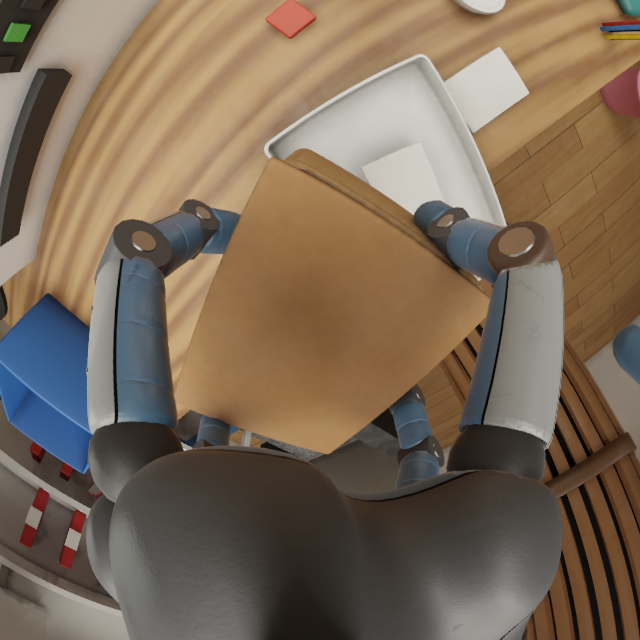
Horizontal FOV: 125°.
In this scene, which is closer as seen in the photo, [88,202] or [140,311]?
[140,311]

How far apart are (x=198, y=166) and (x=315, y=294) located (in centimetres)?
28.7

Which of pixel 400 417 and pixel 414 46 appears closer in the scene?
pixel 400 417

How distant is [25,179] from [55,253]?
0.635 feet

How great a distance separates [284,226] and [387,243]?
0.127 ft

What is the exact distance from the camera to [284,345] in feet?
0.45

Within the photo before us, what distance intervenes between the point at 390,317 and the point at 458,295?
0.107ft

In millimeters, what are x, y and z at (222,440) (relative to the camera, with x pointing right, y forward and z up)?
(-60, 163, -74)

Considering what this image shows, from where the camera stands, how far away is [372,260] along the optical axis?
110mm

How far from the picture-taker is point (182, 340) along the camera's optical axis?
461mm

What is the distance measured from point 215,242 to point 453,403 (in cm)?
200.8

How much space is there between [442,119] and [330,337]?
0.982ft

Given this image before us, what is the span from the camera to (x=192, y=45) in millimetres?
203

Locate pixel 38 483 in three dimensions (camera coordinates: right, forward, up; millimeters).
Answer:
(-1191, 679, -692)

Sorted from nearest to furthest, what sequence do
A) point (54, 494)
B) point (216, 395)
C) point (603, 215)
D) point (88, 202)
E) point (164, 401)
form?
point (164, 401)
point (216, 395)
point (88, 202)
point (54, 494)
point (603, 215)

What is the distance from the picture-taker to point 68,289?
15.54 inches

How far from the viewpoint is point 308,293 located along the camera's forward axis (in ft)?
0.39

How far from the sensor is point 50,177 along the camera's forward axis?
262mm

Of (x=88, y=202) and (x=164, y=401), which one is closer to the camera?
(x=164, y=401)

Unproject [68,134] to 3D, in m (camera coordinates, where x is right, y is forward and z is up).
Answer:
(-0.343, 0.234, 0.253)

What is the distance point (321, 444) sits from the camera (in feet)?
0.63

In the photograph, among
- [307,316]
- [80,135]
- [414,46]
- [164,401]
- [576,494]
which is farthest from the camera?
[576,494]

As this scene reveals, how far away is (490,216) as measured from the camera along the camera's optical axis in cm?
32.4
